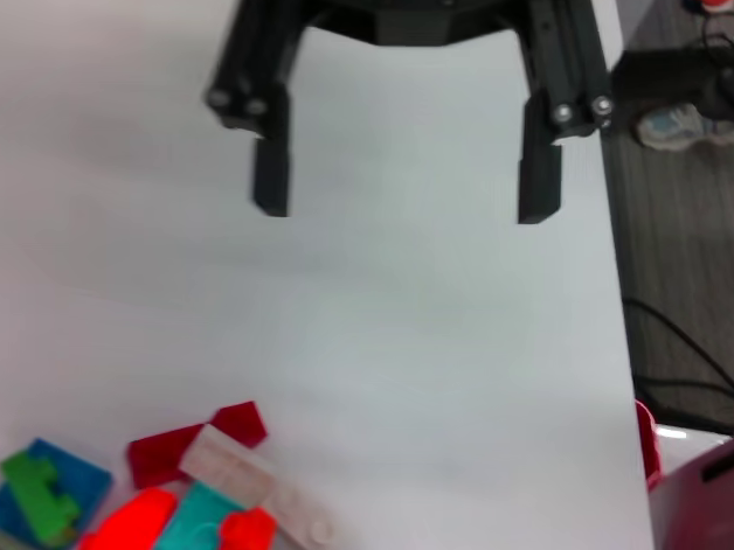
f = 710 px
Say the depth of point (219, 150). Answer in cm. 35.2 cm
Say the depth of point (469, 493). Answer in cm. 28.1 cm
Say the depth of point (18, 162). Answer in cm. 32.8 cm
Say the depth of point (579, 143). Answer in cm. 39.7 cm
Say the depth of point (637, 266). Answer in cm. 126.0 cm
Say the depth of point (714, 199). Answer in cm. 136.9 cm
